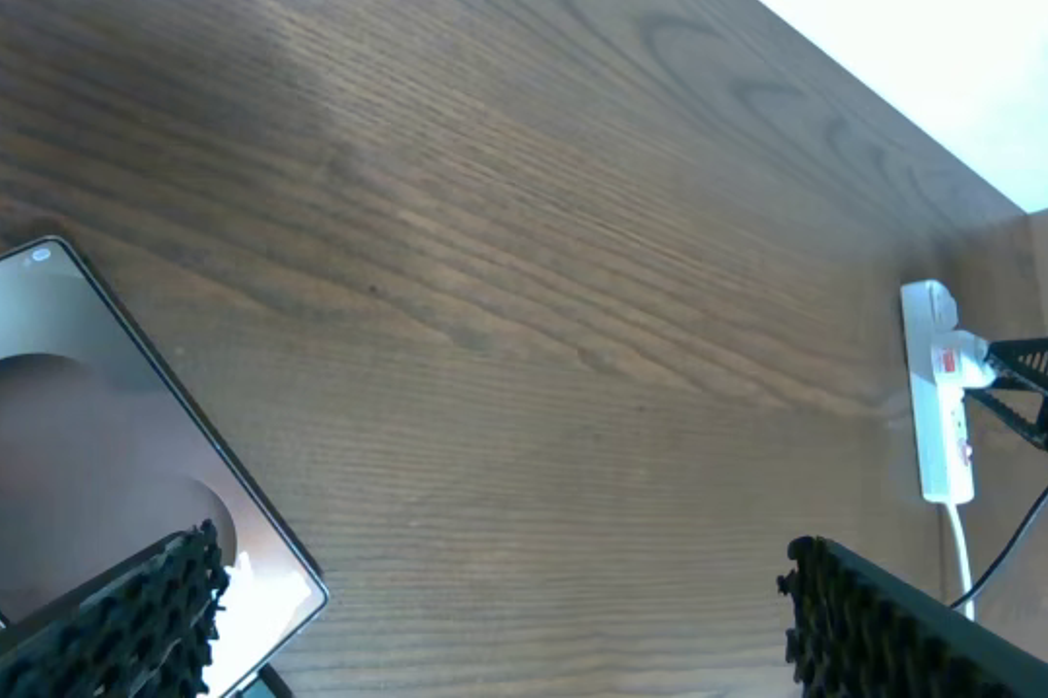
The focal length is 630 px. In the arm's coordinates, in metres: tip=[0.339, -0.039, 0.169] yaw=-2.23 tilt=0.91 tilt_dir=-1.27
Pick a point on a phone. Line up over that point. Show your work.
Phone: pixel (63, 457)
Where the gripper would land: (240, 530)
Gap right in the picture ≈ -0.056 m
Gap up in the picture ≈ 0.023 m
Picture right, in the arm's axes = (cos(yaw), sin(yaw)) = (cos(-2.23), sin(-2.23)) = (-0.612, -0.790)
Picture up, in the arm's axes = (-sin(yaw), cos(yaw)) = (0.790, -0.612)
Move = gap right × picture right + gap up × picture up = -0.056 × (-0.612, -0.790) + 0.023 × (0.790, -0.612) = (0.052, 0.030) m
New position = tip + move = (0.339, -0.039) + (0.052, 0.030) = (0.391, -0.009) m
Length of the move = √(0.052² + 0.030²) = 0.060 m
Lined up to begin with (within 0.02 m)? 0.060 ≥ 0.02, so no
